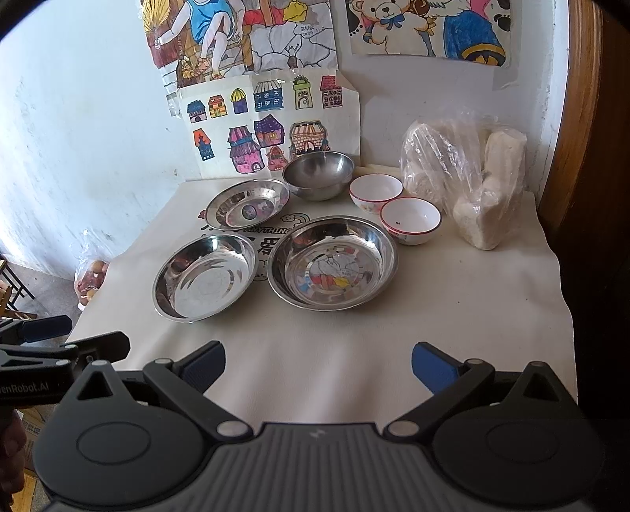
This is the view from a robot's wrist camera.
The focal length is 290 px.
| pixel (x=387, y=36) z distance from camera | 13.1 in |
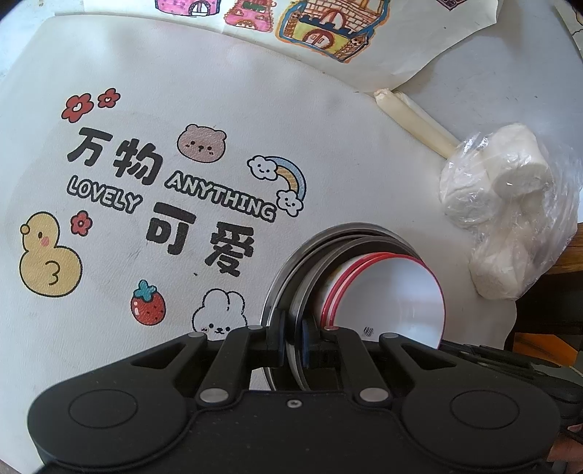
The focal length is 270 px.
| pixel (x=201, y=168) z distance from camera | 7.5 in |
